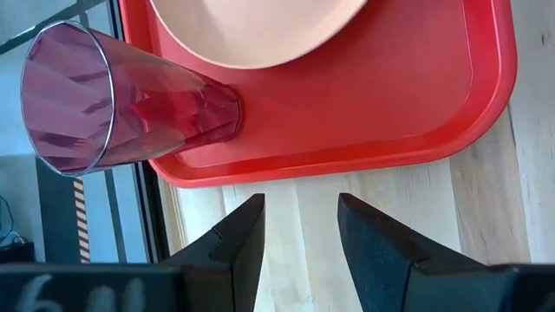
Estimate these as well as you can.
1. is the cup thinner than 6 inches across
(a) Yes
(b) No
(a) Yes
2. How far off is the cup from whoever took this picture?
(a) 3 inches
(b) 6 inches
(b) 6 inches
